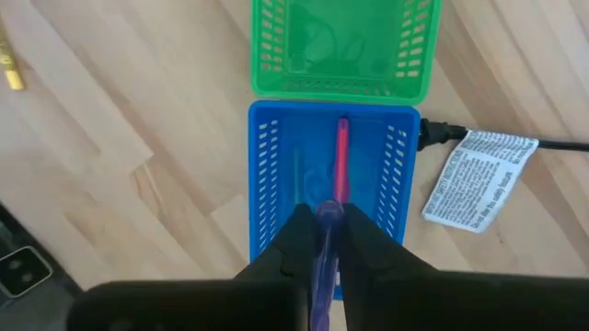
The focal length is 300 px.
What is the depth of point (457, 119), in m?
0.240
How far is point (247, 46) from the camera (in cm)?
24.9
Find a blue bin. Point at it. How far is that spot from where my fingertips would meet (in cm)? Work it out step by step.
Where the fingertips would meet: at (320, 218), depth: about 10.9 cm
Blue bin: at (291, 125), depth: about 25.9 cm
Ahead = object depth - fingertip depth = 25.9 - 10.9 = 15.0 cm
Right of the fingertips: about -1.1 cm
Down from the fingertips: about -5.5 cm
Distance = sqrt(ahead^2 + right^2 + down^2) = sqrt(15.0^2 + (-1.1)^2 + (-5.5)^2) = 16.0 cm
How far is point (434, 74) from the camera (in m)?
0.234
